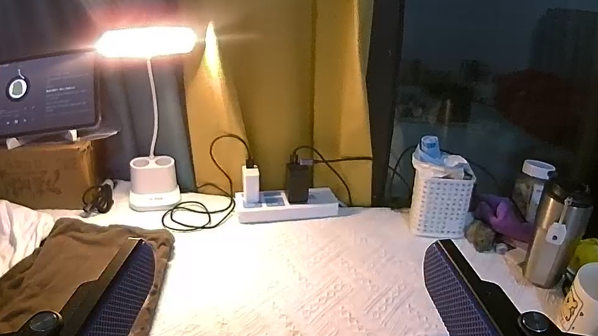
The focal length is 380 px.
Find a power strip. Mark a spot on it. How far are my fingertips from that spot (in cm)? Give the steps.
Where the fingertips would meet: at (291, 248), depth ≈ 12.9 cm
Power strip: at (270, 207), depth ≈ 66.1 cm
Forward = object depth − fingertip depth = 66.1 − 12.9 = 53.2 cm
Right of the fingertips ≈ -3.3 cm
Down from the fingertips ≈ 7.5 cm
Total distance = √(forward² + right² + down²) = √(53.2² + (-3.3)² + 7.5²) = 53.8 cm
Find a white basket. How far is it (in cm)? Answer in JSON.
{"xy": [442, 202], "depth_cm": 58.2}
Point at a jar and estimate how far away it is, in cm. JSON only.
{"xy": [529, 186], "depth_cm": 56.1}
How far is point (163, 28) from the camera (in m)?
0.56
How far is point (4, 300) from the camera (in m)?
0.36
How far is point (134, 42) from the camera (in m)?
0.55
